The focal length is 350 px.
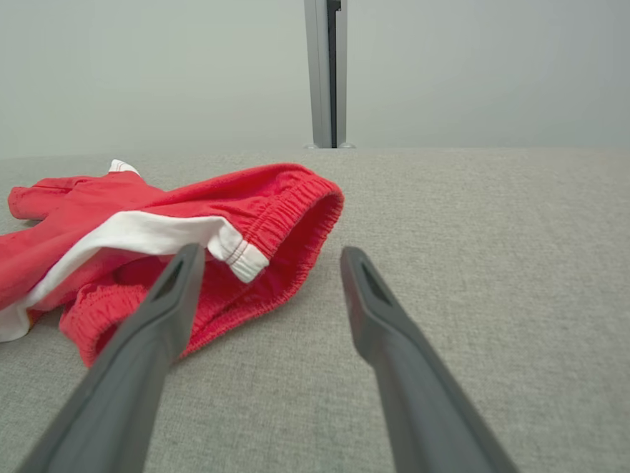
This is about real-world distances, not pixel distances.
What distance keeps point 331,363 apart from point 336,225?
0.367ft

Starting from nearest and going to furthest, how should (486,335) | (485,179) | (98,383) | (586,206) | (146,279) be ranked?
(98,383) → (146,279) → (486,335) → (586,206) → (485,179)

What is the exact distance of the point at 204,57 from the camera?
2.041 feet

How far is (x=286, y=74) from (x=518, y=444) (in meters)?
0.621

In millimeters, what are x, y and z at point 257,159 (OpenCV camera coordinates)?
(-63, -85, 380)

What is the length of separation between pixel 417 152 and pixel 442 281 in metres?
0.210

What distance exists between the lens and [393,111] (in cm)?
64.1

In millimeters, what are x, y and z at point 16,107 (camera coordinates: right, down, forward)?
(-711, -310, 747)

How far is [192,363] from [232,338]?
0.080 feet

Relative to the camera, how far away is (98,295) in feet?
0.482

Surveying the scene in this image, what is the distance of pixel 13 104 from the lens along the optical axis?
0.741 m

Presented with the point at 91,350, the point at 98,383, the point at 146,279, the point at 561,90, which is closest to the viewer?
the point at 98,383

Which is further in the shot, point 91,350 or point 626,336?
point 626,336

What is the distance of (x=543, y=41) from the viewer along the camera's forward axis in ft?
1.791

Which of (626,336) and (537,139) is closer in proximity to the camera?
(626,336)

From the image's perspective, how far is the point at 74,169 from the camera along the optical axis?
1.327 ft

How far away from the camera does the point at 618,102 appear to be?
57.7 cm

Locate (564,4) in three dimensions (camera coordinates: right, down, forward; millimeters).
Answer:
(353, -328, 515)

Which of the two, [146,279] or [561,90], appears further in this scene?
[561,90]

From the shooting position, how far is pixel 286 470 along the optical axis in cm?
14.1

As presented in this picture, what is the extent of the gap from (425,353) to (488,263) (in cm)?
17.1

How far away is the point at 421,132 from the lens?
0.655m

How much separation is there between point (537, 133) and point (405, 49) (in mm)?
267
